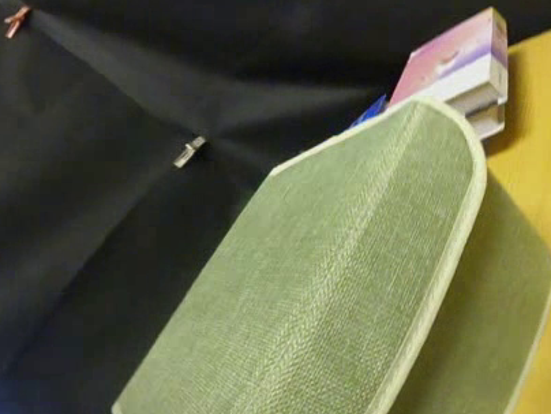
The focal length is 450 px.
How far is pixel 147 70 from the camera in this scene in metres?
1.098

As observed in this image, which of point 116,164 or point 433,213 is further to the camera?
point 116,164

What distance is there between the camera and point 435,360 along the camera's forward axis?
197 millimetres

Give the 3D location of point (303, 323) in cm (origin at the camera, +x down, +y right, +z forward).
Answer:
(4.8, 1.0, 15.9)

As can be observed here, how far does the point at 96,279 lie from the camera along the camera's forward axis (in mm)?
967

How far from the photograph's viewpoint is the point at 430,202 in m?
0.194

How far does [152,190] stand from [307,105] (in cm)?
44.7

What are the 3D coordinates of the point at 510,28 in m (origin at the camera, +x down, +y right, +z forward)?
(-0.366, 0.384, 0.628)

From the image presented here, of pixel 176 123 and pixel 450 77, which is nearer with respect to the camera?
pixel 450 77

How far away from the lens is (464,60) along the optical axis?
465 mm

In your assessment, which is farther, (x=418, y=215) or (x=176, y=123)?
(x=176, y=123)

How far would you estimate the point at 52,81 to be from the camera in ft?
3.551

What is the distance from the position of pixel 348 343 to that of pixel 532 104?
47.2 centimetres

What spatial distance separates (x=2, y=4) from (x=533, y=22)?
1405 mm

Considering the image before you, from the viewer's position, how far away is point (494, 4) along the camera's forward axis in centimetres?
60.8

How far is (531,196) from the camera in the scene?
0.378m

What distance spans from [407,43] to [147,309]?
859 mm
